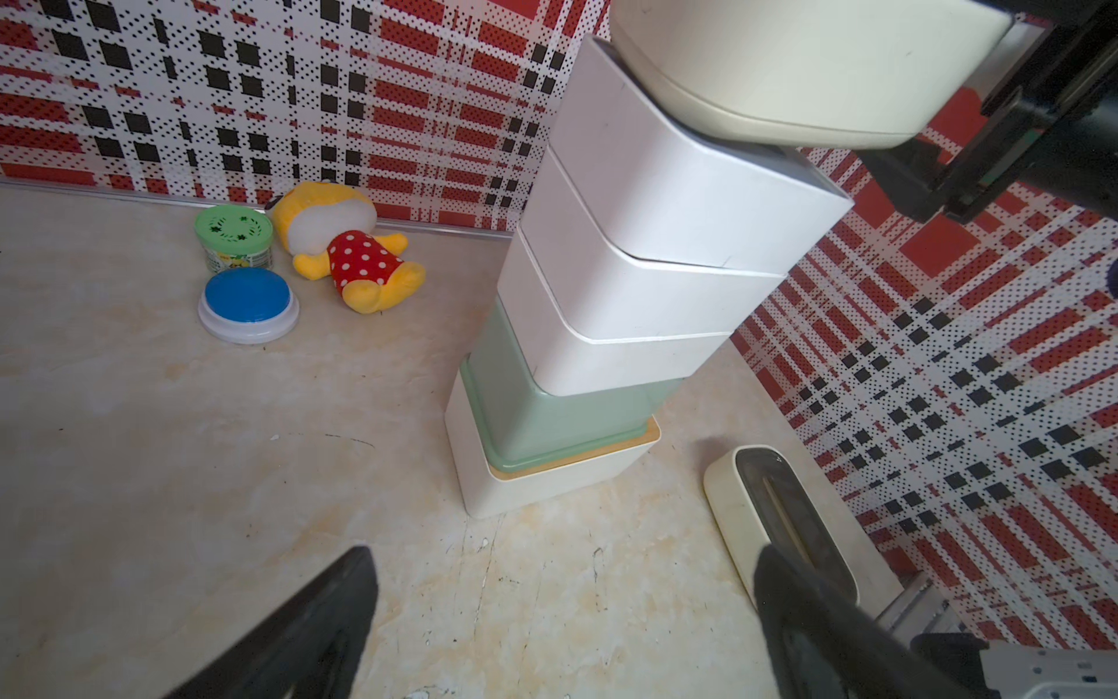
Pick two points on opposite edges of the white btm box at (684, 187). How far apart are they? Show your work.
Physical size: about 18.8 cm
Edges: (557, 115), (803, 254)
Size in the image = sqrt((803 - 557)^2 + (254 - 115)^2) = 283 px
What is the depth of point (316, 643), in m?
0.075
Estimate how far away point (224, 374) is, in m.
0.391
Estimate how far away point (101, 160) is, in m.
0.465
